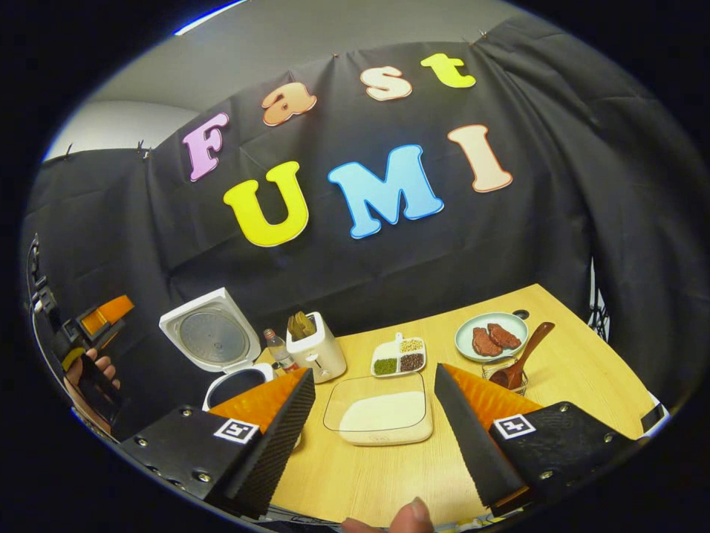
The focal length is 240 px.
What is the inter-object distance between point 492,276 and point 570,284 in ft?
1.273

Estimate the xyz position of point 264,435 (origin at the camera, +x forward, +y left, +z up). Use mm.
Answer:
(67, 38, -76)

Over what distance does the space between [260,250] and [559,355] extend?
40.55 inches

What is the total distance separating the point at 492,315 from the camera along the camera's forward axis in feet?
2.007

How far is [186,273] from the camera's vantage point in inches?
34.63

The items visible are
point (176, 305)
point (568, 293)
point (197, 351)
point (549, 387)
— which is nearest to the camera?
point (549, 387)

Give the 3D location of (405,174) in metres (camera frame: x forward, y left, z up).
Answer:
(0.771, -0.174, 0.370)

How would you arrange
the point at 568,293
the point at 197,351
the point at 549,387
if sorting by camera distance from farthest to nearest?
1. the point at 568,293
2. the point at 197,351
3. the point at 549,387

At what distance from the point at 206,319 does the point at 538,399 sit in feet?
2.602

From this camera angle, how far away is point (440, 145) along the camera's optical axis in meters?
0.723

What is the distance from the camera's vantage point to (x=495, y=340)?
1.693 ft

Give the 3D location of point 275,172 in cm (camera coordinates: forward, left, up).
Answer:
(78.2, 30.0, 39.3)

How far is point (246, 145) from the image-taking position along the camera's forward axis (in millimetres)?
753

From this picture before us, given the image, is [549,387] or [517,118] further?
[517,118]

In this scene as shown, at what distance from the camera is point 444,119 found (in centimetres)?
68.8

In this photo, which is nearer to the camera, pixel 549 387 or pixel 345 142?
pixel 549 387

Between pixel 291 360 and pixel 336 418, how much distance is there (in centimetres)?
25.2

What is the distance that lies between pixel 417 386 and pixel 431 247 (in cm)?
54.2

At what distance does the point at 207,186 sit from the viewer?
2.595 feet

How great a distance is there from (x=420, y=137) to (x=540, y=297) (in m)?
0.762

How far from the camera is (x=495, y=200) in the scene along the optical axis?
29.12 inches

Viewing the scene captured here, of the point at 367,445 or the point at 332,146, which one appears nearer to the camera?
the point at 367,445

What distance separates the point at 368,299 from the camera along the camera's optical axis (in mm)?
903
